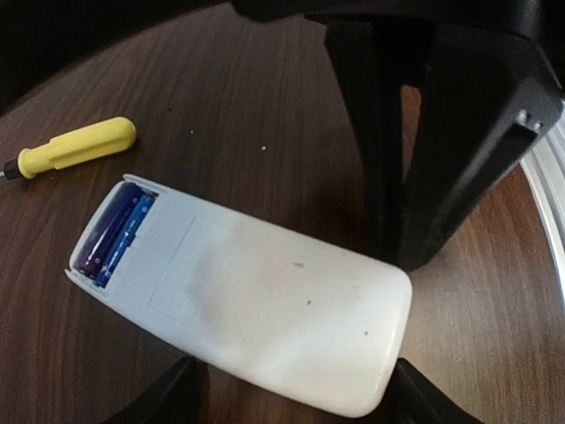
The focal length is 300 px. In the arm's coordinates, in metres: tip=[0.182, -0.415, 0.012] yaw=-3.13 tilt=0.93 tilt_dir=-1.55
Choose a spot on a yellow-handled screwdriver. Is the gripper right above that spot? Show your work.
Yellow-handled screwdriver: pixel (112, 136)
Going straight down, the gripper lands at: (293, 374)
Error right in the picture ≈ -0.096 m
Error up in the picture ≈ 0.104 m
Picture right, in the arm's axes = (cos(yaw), sin(yaw)) = (cos(-3.13), sin(-3.13)) = (-1.000, -0.012)
Picture up, in the arm's axes = (-sin(yaw), cos(yaw)) = (0.012, -1.000)
Move = error right × picture right + error up × picture up = -0.096 × (-1.000, -0.012) + 0.104 × (0.012, -1.000) = (0.097, -0.103) m
New position = tip + move = (0.182, -0.415) + (0.097, -0.103) = (0.279, -0.518) m
Distance to move = √(0.097² + (-0.103)²) = 0.141 m
Lined up (within 0.02 m)? 0.141 ≥ 0.02, so no
